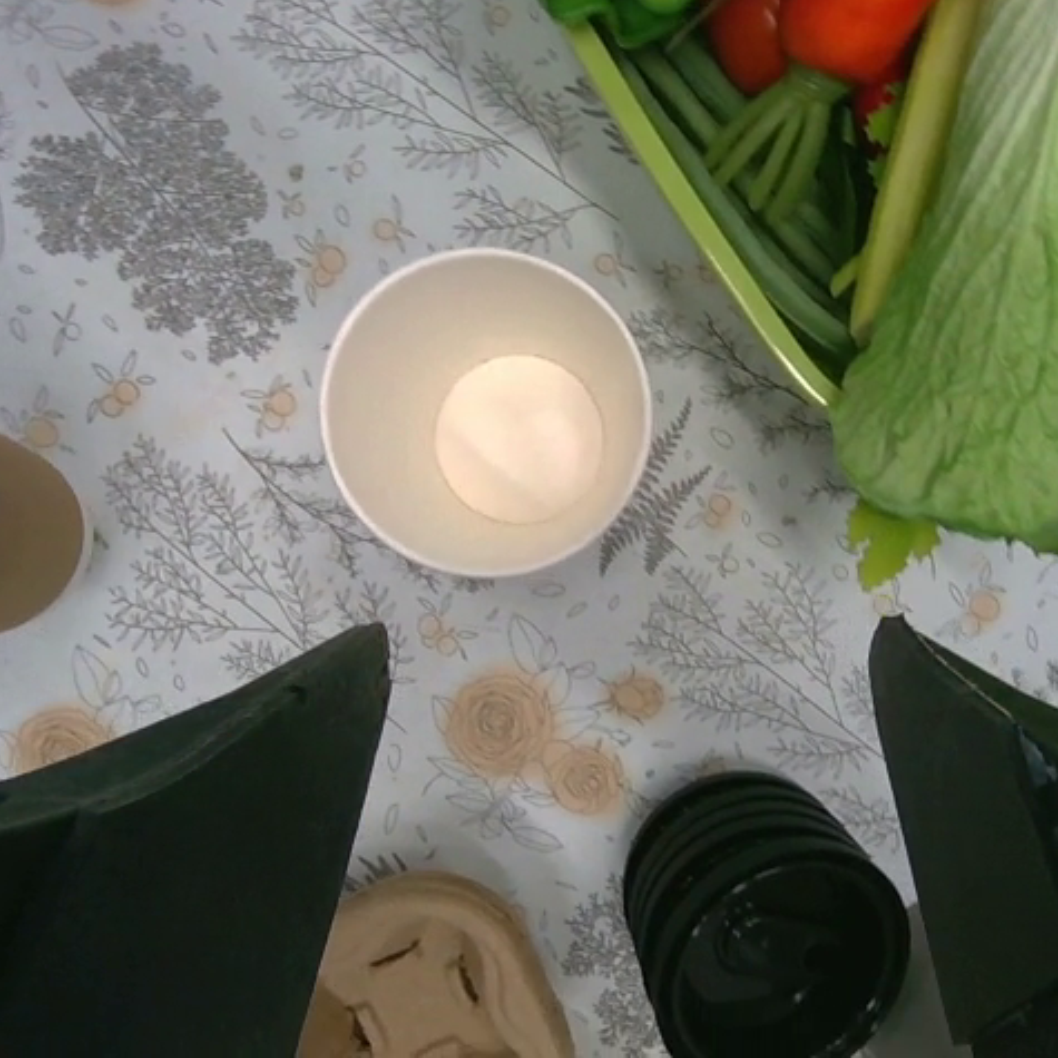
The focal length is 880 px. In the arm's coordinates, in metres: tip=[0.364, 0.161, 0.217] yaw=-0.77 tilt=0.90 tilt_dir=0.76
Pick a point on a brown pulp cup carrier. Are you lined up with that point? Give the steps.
Brown pulp cup carrier: at (430, 970)
Where the gripper would land, going straight down: (612, 593)
Error right in the picture ≈ -0.069 m
Error up in the picture ≈ -0.140 m
Picture right, in the arm's axes = (cos(yaw), sin(yaw)) = (cos(-0.77), sin(-0.77)) = (0.718, -0.696)
Picture up, in the arm's axes = (-sin(yaw), cos(yaw)) = (0.696, 0.718)
Move = error right × picture right + error up × picture up = -0.069 × (0.718, -0.696) + (-0.140) × (0.696, 0.718) = (-0.147, -0.052) m
Goal = tip + move = (0.364, 0.161) + (-0.147, -0.052) = (0.217, 0.109) m
Length of the move = √((-0.147)² + (-0.052)²) = 0.156 m
Lined up (within 0.02 m)? 0.156 ≥ 0.02, so no
